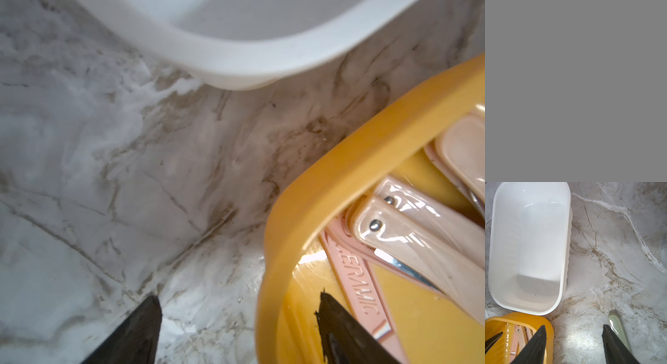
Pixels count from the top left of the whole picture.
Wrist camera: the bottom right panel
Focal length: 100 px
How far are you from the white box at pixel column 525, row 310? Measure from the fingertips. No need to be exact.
141 mm
